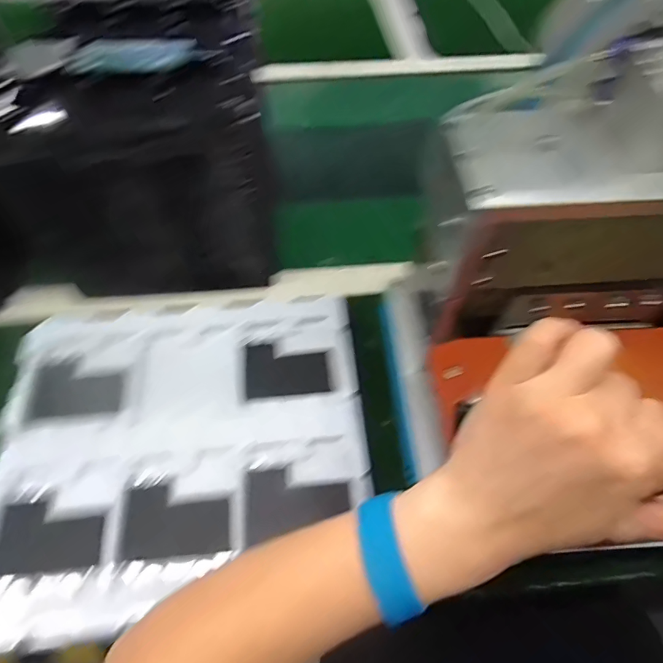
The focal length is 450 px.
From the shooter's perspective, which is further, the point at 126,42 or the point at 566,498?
the point at 126,42

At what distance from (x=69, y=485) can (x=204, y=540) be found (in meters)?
0.140

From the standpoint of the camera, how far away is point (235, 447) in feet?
1.297

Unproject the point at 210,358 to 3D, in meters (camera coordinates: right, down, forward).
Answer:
(-0.119, 0.027, 0.439)

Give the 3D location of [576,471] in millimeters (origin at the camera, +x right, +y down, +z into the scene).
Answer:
(101, 58, 186)

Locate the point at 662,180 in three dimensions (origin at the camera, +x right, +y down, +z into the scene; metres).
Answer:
(0.178, -0.081, 0.241)

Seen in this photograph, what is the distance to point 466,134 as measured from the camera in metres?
0.253

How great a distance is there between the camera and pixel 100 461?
390 millimetres

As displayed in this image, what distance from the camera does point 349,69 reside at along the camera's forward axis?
0.668 m

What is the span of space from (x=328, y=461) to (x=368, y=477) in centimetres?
3.7

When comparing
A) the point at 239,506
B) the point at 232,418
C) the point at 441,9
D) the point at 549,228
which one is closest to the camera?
the point at 549,228

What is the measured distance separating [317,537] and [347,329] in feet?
0.767

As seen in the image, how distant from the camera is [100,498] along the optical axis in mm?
372

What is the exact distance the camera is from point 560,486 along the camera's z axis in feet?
0.625

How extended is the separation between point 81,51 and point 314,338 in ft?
1.126

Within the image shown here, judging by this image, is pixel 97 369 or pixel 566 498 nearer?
pixel 566 498

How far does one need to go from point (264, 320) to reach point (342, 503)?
0.643ft

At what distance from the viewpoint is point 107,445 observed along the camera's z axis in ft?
1.303

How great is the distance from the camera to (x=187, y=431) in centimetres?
40.3

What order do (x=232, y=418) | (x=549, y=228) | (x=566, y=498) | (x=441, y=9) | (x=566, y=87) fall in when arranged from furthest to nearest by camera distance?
1. (x=441, y=9)
2. (x=232, y=418)
3. (x=566, y=87)
4. (x=549, y=228)
5. (x=566, y=498)

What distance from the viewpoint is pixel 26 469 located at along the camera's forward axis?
0.381 metres

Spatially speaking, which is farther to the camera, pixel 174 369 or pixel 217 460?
pixel 174 369

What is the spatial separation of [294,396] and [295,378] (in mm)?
19
